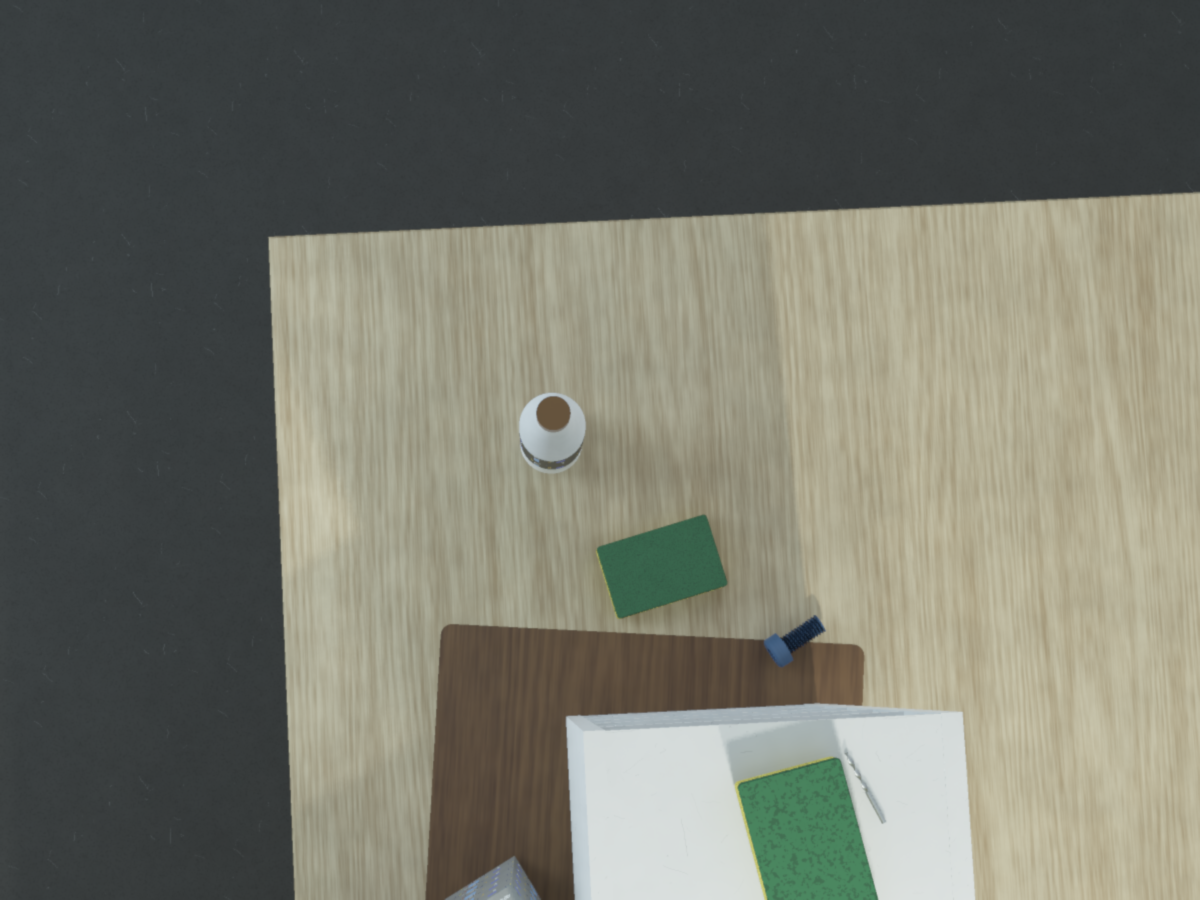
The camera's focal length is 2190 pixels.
<question>Distance from the bottle at [551, 432] to the spot at pixel [158, 100]?</question>
<answer>1.41 meters</answer>
<question>Depth of the bottle at [551, 432] from the viewer?</question>
<answer>1.91 meters</answer>
<question>Figure out whether the bolt at [793, 640] or the spot at pixel [48, 653] is nearer the camera.</question>
<answer>the bolt at [793, 640]</answer>
